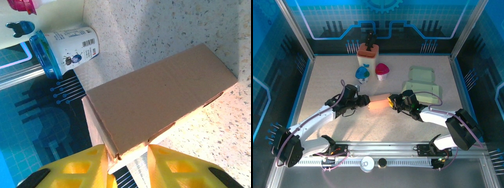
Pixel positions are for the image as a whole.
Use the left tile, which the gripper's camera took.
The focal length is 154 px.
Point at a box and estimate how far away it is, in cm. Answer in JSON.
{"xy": [157, 98], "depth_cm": 9.0}
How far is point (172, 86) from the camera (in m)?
0.095
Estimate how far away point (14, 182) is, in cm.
59.6
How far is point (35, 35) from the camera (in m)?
0.266
